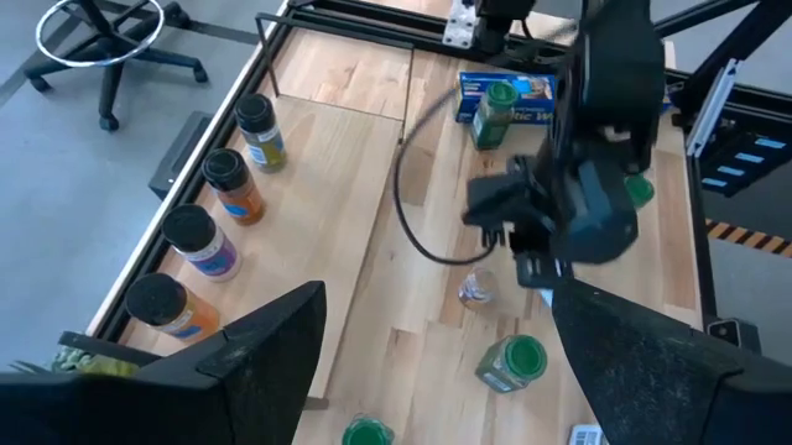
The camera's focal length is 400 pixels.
To line the gripper up with the jar at pixel <227, 173>, it needs to move 192 mm left.
The gripper's remaining advance to be level with the jar at pixel <227, 173> is 317 mm.
For the fingers to line up with the cap at pixel <155, 294>, the hand should shift 227 mm left.
Moving straight along its axis, the tool tip reaches the level of the cap at pixel <155, 294> after 214 mm.
